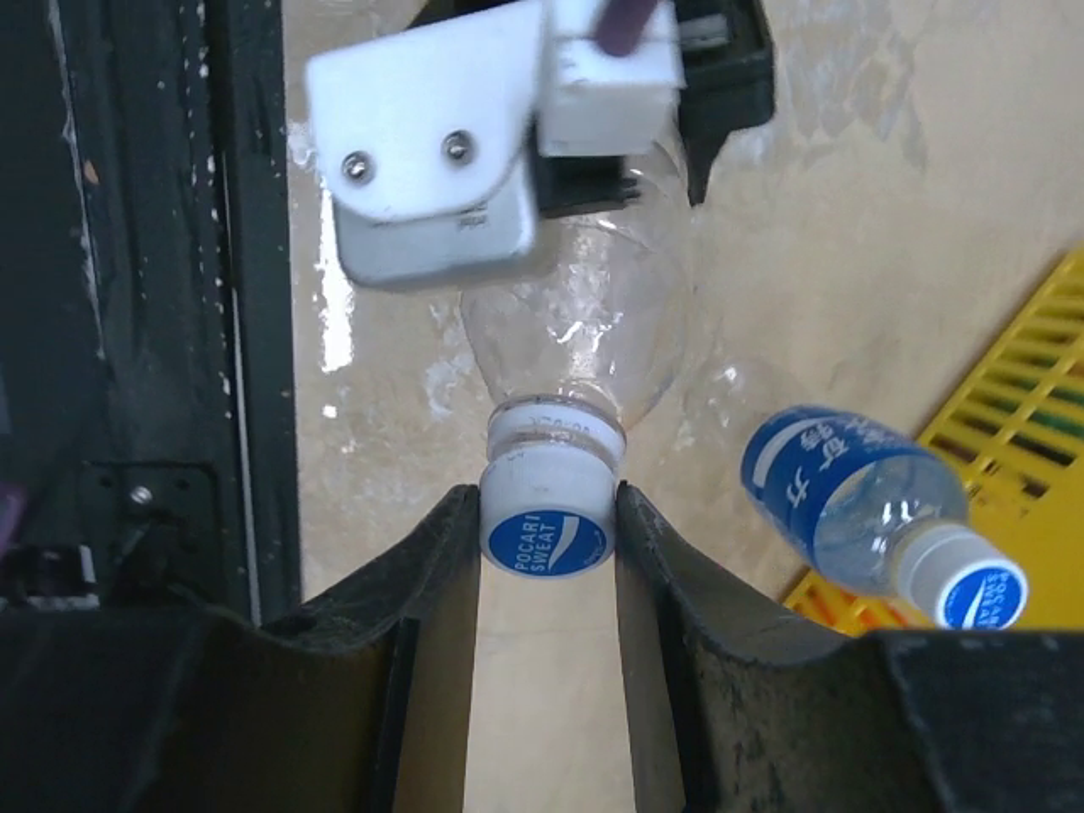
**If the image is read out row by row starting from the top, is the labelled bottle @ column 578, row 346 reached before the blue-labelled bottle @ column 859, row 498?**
Yes.

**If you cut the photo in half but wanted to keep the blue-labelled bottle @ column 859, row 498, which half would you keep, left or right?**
Right.

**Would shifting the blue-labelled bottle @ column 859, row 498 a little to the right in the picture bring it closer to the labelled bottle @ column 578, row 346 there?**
No.

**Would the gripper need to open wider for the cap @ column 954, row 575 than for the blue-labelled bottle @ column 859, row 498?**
No.

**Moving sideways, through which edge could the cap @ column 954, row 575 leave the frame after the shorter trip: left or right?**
Right.

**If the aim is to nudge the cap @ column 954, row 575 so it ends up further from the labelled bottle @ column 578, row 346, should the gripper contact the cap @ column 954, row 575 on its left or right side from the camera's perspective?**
Left.

